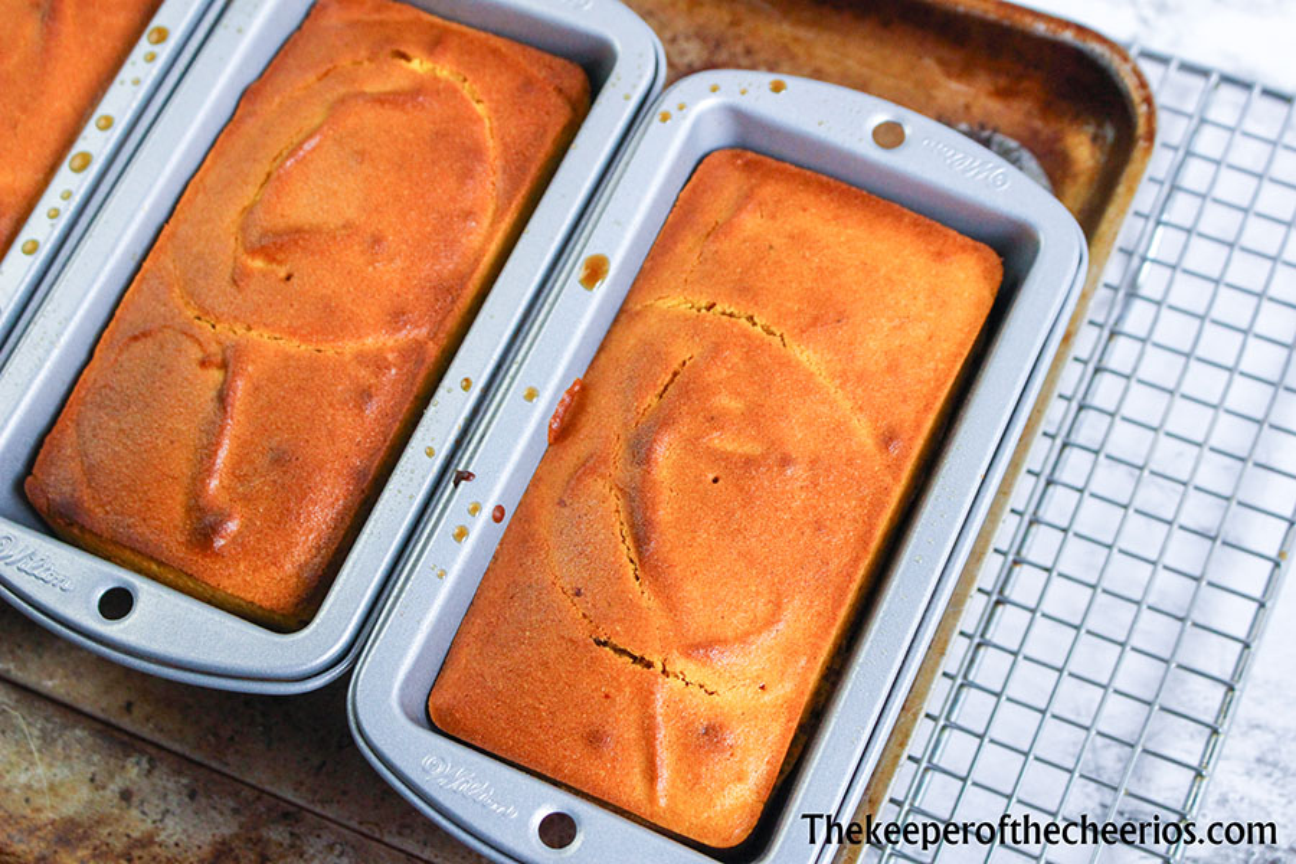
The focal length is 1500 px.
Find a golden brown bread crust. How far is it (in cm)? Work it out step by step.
Location: (717, 496)
Edges: (568, 784), (867, 196)
Apparent span = √((867 − 568)² + (784 − 196)²) = 660 px
Real span ≈ 12.9 cm
Depth = focal length × real span ÷ apparent span = 1500 × 12.9 ÷ 660 = 29.3 cm
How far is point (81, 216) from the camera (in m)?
0.32
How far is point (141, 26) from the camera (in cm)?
33.4
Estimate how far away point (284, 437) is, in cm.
30.0
